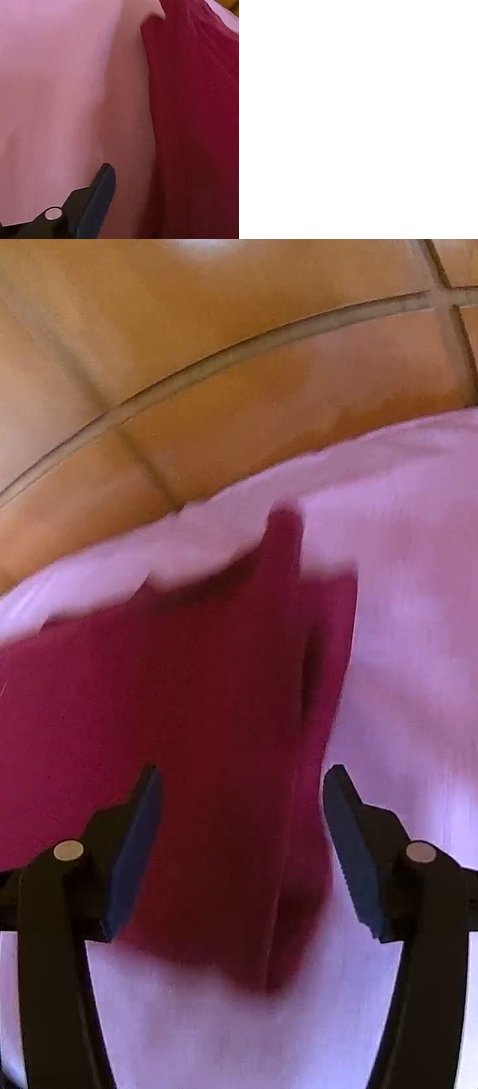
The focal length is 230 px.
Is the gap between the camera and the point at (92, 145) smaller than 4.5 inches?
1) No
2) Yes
1) No
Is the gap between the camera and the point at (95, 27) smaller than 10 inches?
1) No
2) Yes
2) Yes
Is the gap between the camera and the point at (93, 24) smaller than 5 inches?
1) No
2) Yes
1) No
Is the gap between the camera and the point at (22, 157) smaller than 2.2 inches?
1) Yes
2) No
2) No
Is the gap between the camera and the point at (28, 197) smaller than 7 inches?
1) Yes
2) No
1) Yes
